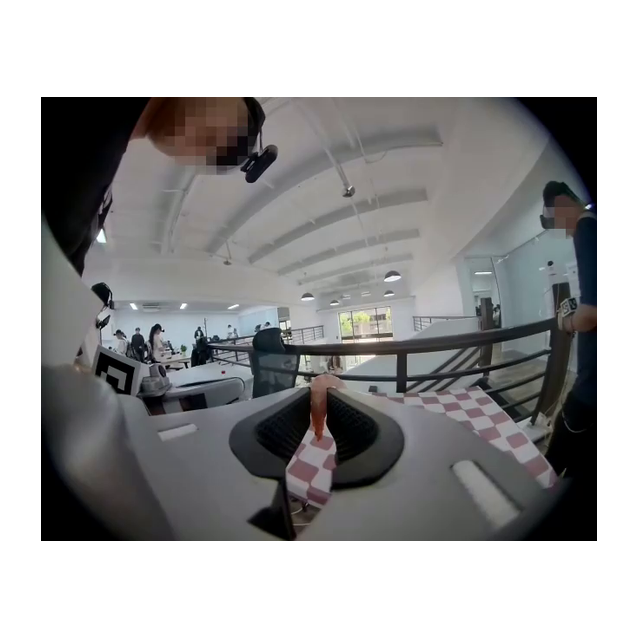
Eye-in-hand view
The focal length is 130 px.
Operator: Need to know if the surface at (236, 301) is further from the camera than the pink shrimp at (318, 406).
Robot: yes
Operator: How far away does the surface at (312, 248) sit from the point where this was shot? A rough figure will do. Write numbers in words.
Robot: four hundred twelve centimetres
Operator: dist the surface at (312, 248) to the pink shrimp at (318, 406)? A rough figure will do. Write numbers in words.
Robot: four hundred seventy-nine centimetres
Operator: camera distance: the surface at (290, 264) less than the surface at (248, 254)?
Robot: no
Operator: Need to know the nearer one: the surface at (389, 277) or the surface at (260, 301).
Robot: the surface at (389, 277)
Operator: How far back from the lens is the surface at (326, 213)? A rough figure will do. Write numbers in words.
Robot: two hundred sixty-four centimetres
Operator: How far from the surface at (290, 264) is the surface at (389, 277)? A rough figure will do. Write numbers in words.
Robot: three hundred seventy-one centimetres
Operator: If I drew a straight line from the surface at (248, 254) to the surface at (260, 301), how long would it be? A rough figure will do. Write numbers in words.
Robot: one hundred seventy-four centimetres
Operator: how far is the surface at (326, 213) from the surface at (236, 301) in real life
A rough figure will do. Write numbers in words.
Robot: three hundred seventy-two centimetres
